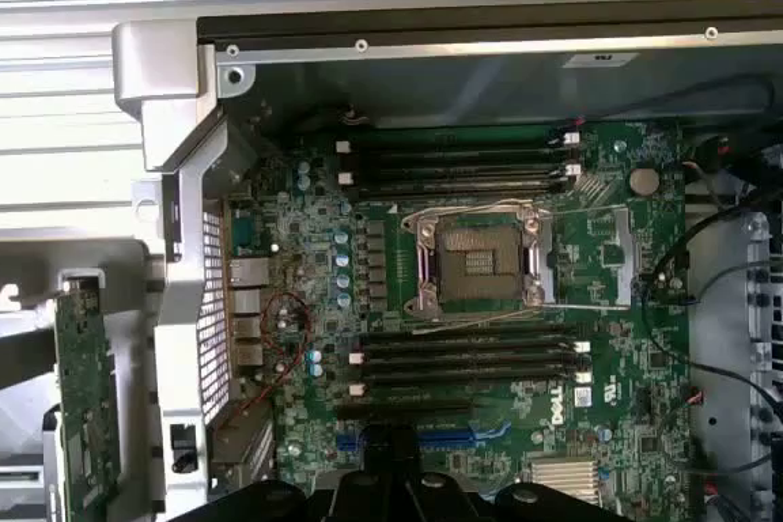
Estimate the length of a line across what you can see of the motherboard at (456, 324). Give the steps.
Physical span ≈ 23.2 cm
Endpoints: (453, 130), (460, 475)
Span in pixels = √((460 − 453)² + (475 − 130)²) = 345 px
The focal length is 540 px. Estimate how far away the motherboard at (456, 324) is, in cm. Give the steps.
Distance from the camera = focal length × physical span ÷ span in pixels = 540 × 23.2 ÷ 345 = 36.3 cm
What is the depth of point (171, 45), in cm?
20.6
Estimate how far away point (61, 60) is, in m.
0.37
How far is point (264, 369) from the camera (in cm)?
35.8
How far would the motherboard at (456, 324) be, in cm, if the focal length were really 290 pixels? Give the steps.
Distance from the camera = focal length × physical span ÷ span in pixels = 290 × 23.2 ÷ 345 = 19.5 cm
